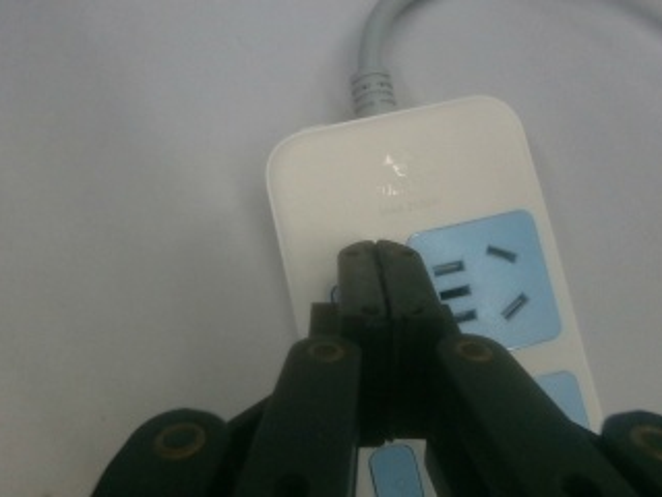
(1) At what distance from the camera does the power strip near (394,168) appear? No need to be exact. Say it as you would aloud.
Solution: one hundred seventeen millimetres
(2) Q: distance between the pale blue socket panel near (491,280) and the power strip near (394,168)? No need to be exact. Say it as you would aloud.
Solution: thirty-eight millimetres
(3) What's the camera depth reading for the pale blue socket panel near (491,280)? No need to be exact. Say it as you would aloud.
Solution: one hundred fourteen millimetres
(4) camera to the surface at (400,421) longer than camera to the surface at (437,71)? Answer yes or no.
Solution: no
(5) Distance from camera: which is greater, the surface at (518,330) or the surface at (619,61)?
Solution: the surface at (619,61)
(6) Say the depth of the surface at (582,197). No need to be exact. Say it as you would aloud.
Solution: one hundred forty-seven millimetres
(7) Quick sanity check: the surface at (63,23) more than 100 millimetres out from the camera? Answer yes or no.
Solution: yes
(8) From the surface at (187,79), how far is the surface at (63,23)? No need to be exact. Say it as you would aloud.
Solution: forty-five millimetres
